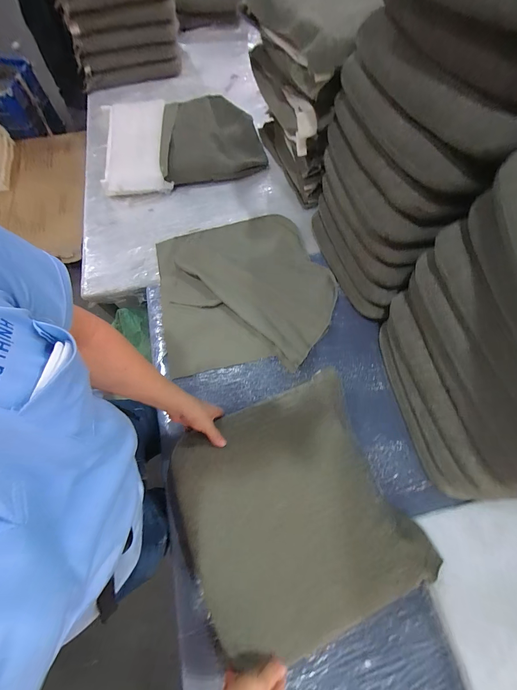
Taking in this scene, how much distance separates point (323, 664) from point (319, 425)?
0.44 m

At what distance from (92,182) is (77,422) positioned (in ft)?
3.61

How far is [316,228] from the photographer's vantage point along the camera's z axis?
89.6cm

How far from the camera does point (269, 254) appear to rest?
87.9 centimetres

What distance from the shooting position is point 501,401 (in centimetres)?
40.7

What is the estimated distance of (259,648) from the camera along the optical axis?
0.49 m

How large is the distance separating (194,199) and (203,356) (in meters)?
0.61

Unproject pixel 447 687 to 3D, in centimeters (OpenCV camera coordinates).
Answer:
(34.6, 62.8, 51.4)

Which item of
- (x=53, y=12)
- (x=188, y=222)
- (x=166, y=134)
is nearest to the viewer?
(x=188, y=222)

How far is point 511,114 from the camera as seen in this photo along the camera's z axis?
35.5 centimetres

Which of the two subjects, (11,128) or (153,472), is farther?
(11,128)

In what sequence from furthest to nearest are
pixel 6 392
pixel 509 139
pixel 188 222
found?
pixel 188 222, pixel 509 139, pixel 6 392

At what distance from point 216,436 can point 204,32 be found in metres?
2.06

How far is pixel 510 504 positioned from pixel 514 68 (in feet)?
2.50

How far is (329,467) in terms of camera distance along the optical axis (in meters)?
0.59

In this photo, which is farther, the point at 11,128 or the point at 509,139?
the point at 11,128

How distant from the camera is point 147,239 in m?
0.93

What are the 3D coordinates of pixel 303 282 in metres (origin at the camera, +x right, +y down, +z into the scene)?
(0.131, -0.183, 0.826)

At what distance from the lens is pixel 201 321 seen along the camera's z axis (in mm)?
793

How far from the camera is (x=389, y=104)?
488 millimetres

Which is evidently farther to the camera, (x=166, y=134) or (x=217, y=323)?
(x=166, y=134)

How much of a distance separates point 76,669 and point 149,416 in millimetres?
962

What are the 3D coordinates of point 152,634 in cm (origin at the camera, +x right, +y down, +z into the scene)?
(-39.3, 107.1, 103.8)
